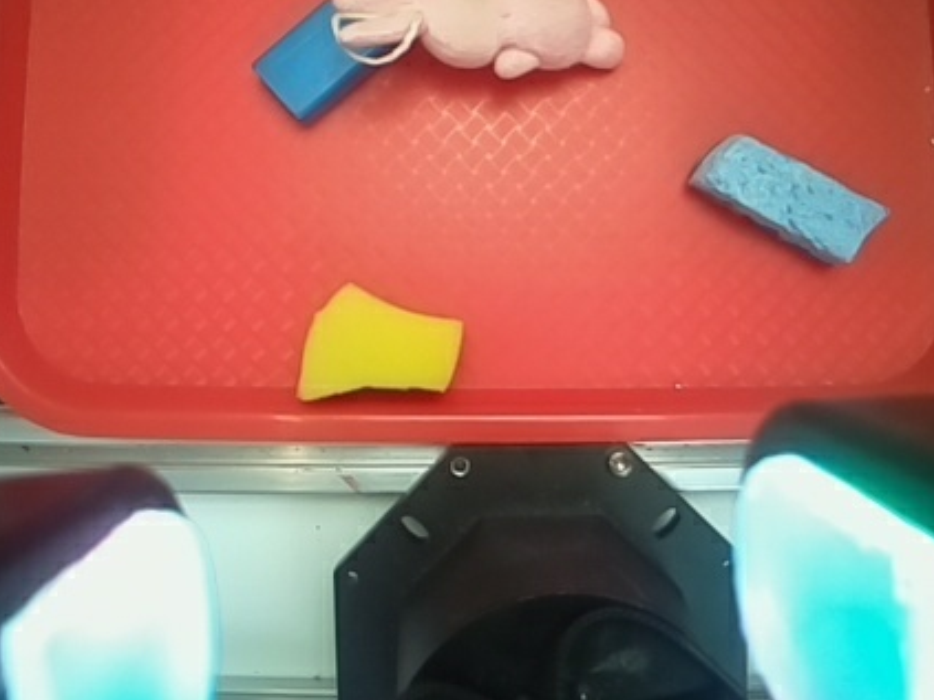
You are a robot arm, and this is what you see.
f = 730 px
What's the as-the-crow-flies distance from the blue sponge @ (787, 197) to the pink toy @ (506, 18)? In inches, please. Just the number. 4.9
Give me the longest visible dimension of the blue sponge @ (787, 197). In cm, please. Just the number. 7.0
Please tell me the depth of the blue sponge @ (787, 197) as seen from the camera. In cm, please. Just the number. 27.2
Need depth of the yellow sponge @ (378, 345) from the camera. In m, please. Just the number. 0.262
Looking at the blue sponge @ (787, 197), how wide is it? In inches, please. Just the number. 1.2
